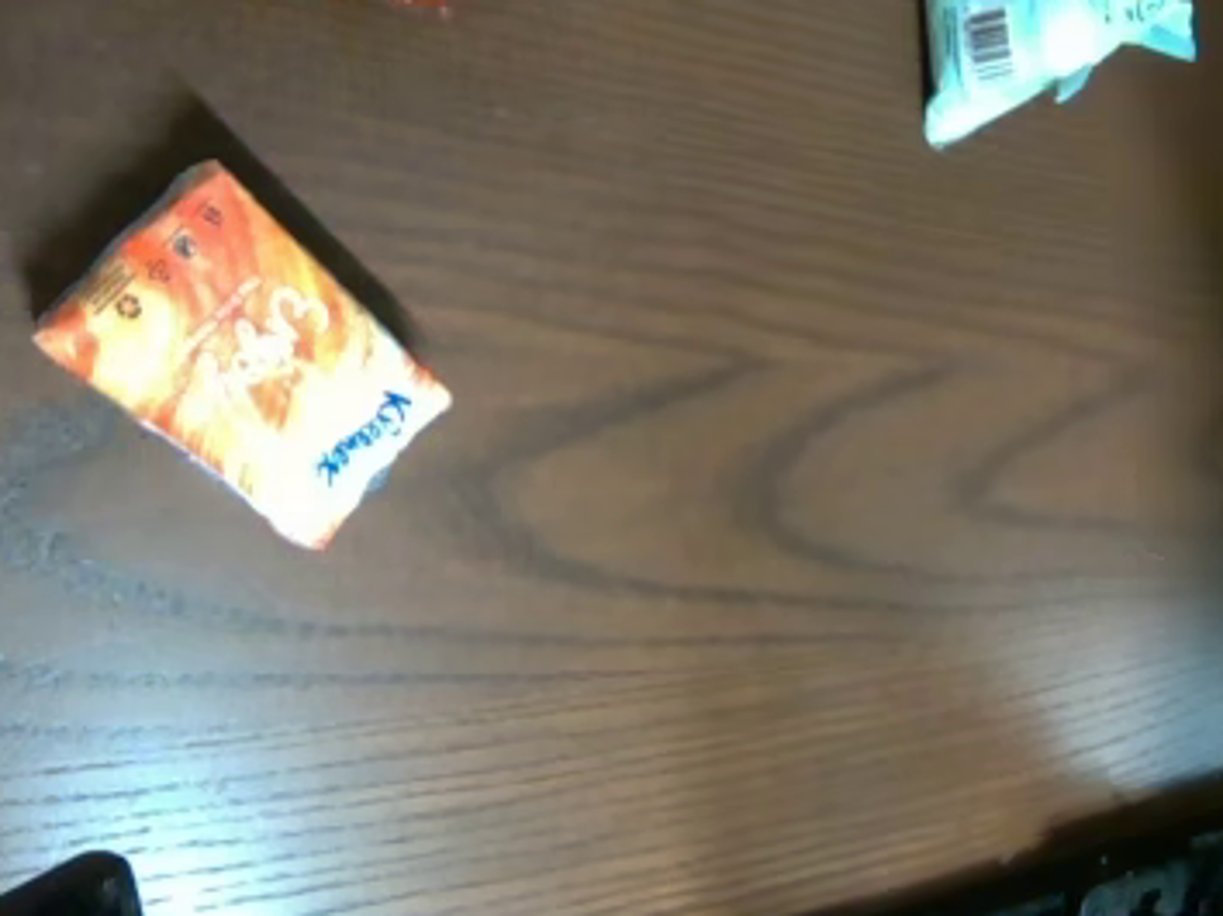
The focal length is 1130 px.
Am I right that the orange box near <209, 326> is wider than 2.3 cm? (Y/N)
Y
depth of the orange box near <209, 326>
Approximately 23.3 cm
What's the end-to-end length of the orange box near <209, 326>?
Approximately 7.3 cm
